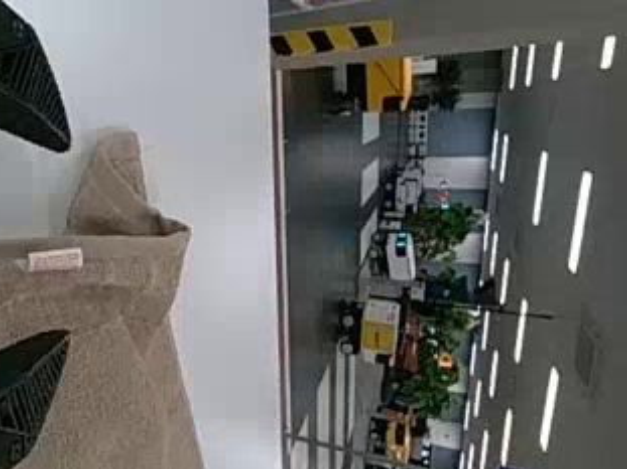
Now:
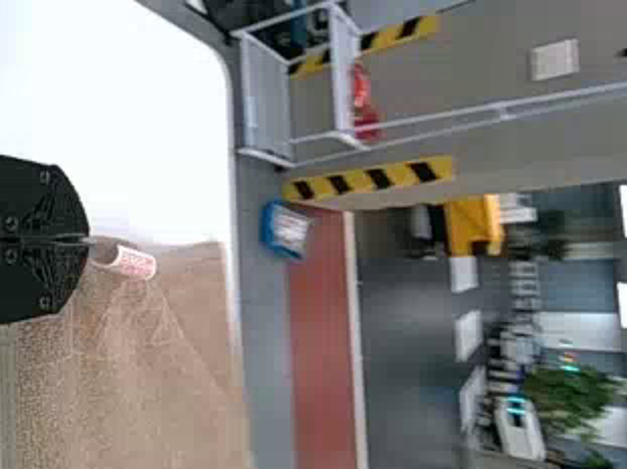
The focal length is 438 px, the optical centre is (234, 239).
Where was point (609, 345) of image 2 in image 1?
[477, 184]
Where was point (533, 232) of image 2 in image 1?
[431, 82]
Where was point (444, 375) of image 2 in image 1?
[349, 218]
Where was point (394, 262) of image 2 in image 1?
[315, 118]
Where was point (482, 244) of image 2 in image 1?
[395, 100]
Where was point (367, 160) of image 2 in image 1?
[311, 20]
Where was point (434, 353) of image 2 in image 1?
[342, 199]
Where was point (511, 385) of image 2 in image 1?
[397, 222]
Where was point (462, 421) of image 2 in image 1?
[360, 256]
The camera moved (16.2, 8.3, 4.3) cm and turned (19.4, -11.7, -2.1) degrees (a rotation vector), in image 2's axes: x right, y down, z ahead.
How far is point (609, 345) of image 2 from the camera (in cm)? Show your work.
In image 1: (477, 184)
Lens distortion: small
Corrected for the turn = (477, 184) rotated by (-19.4, 11.7, 2.1) degrees = (618, 350)
Shift in x = 618 - 609 = 9 px, too small to triangulate
Depth by eye ≈ 1187.2 cm
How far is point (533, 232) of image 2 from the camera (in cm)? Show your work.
In image 1: (431, 82)
Lens distortion: small
Corrected for the turn = (431, 82) rotated by (-19.4, 11.7, 2.1) degrees = (538, 237)
Shift in x = 538 - 533 = 5 px, too small to triangulate
Depth by eye ≈ 1272.3 cm
